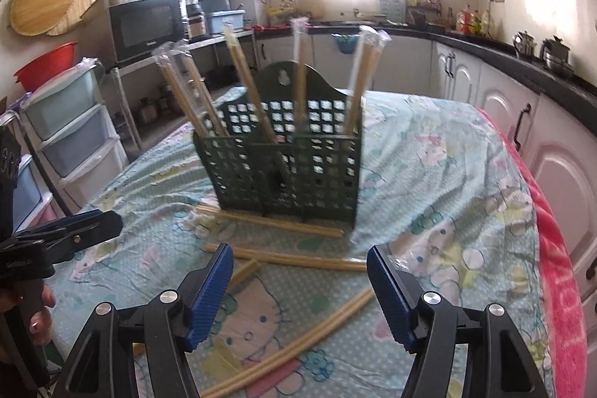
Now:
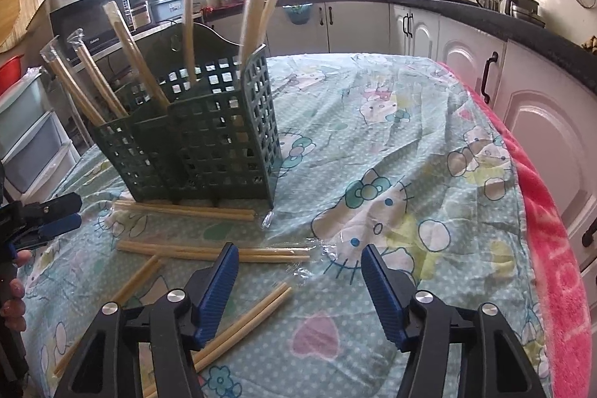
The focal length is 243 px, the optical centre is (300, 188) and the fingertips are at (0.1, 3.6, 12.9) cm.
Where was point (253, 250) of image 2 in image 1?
[342, 260]
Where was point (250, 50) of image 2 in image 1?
[357, 101]
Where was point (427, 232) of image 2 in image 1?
[467, 256]
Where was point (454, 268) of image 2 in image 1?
[486, 282]
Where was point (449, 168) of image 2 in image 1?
[485, 208]
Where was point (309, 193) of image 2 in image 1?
[383, 220]
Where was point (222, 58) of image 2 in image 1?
[325, 101]
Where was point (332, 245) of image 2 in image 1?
[404, 260]
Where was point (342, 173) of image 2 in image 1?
[407, 206]
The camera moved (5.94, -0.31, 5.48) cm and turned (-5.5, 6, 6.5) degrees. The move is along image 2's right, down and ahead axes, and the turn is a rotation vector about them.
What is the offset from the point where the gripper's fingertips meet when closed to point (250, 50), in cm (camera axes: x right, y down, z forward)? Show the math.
In image 1: (357, 101)
Lens distortion: too large to triangulate
Estimated depth: about 16.2 cm
Right of the camera: about -3.8 cm
Down from the camera: about -10.6 cm
Offset = (right, down, depth) - fingertips = (-3.8, -10.6, 16.2) - (0.1, 3.6, 12.9) = (-3.9, -14.2, 3.3) cm
Between the fingers? no
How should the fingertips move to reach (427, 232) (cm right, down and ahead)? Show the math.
In image 1: (467, 256)
Lens distortion: too large to triangulate
Estimated depth: about 16.7 cm
Right of the camera: about 9.8 cm
Down from the camera: about 3.4 cm
Offset = (right, down, depth) - fingertips = (9.8, 3.4, 16.7) - (0.1, 3.6, 12.9) = (9.7, -0.2, 3.8) cm
Between the fingers? no
